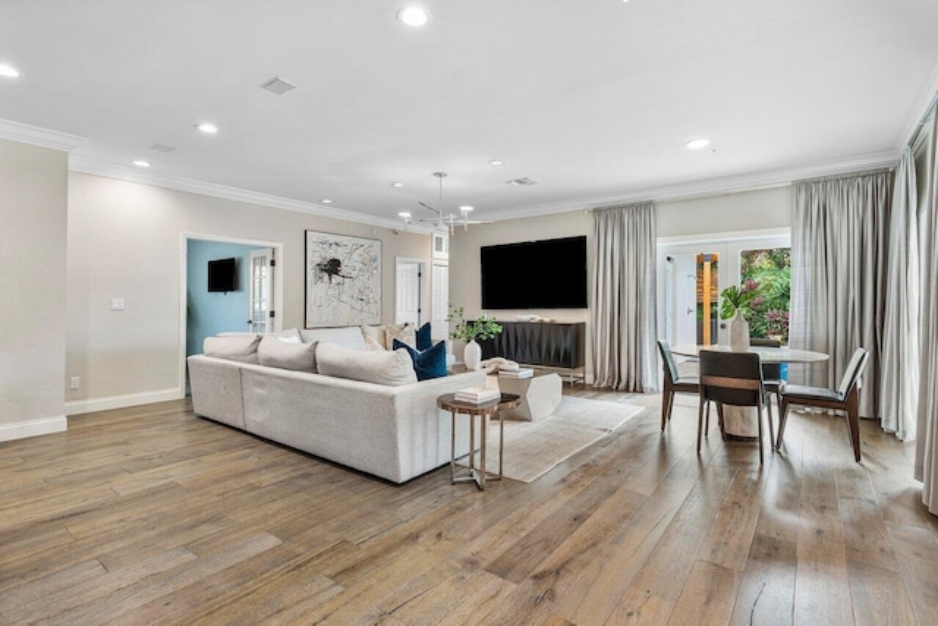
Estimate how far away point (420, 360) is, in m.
3.270
